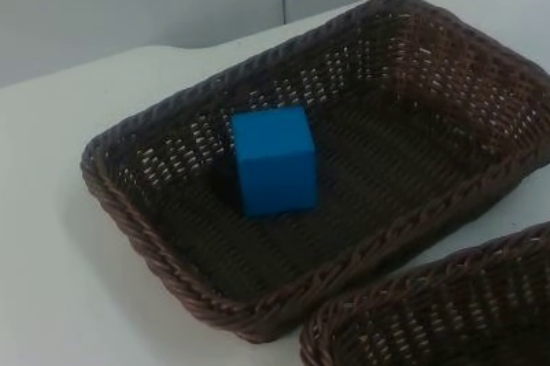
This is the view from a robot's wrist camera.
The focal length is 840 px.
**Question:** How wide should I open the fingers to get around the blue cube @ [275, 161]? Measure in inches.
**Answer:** About 2.0 in across.

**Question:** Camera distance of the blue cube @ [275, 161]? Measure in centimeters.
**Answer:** Somewhere near 52.9 cm.

